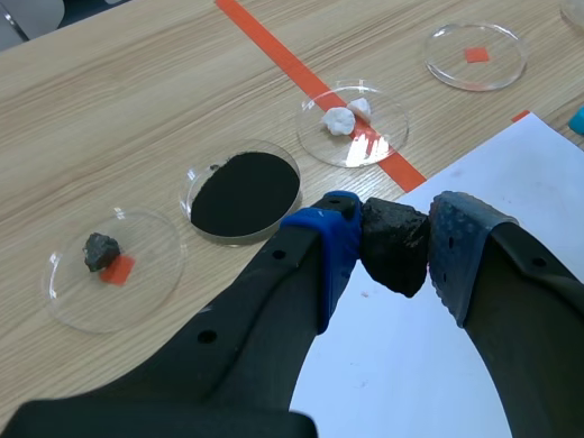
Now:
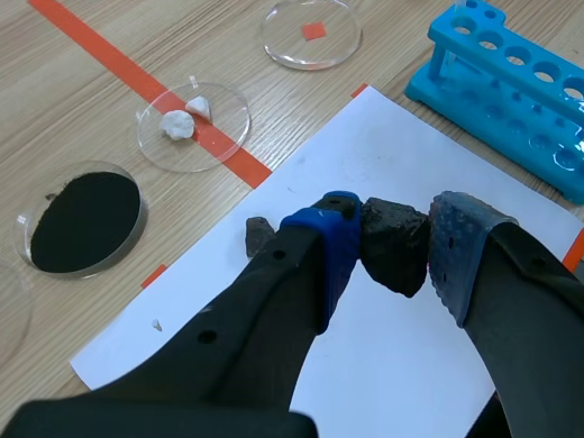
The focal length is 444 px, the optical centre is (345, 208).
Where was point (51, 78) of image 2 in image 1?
[226, 65]
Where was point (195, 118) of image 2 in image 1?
[356, 118]
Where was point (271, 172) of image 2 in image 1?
[424, 179]
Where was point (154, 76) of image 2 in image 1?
[318, 77]
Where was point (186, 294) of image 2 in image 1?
hidden
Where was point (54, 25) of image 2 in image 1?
[235, 22]
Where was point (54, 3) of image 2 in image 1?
[236, 6]
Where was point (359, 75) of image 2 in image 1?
[520, 102]
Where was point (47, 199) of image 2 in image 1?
[211, 169]
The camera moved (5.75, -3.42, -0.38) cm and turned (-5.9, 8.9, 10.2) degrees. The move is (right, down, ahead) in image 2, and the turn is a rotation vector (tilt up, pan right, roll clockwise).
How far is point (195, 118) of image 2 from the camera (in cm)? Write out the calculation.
Match in image 1: (356, 118)
Lens distortion: small
Without the rotation = (356, 118) rotated by (5.9, -8.9, -10.2) degrees = (265, 74)
Parallax in x = 265 - 195 = 70 px
Pixels from centre = 265 - 345 = -80 px
Depth = (focal length · move right - pixels from centre · move ahead) / parallax = (444 · 5.75 - (-80) · (-0.38)) / 70 = (2553 - 30.4) / 70 = 2522.6 / 70 = 36.0 cm
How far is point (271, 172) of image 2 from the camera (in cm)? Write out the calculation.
Match in image 1: (424, 179)
Lens distortion: small
Without the rotation = (424, 179) rotated by (5.9, -8.9, -10.2) degrees = (345, 126)
Parallax in x = 345 - 271 = 74 px
Pixels from centre = 345 - 345 = 0 px
Depth = (focal length · move right - pixels from centre · move ahead) / parallax = (444 · 5.75 - 0 · (-0.38)) / 74 = (2553 - 0) / 74 = 2553 / 74 = 34.5 cm
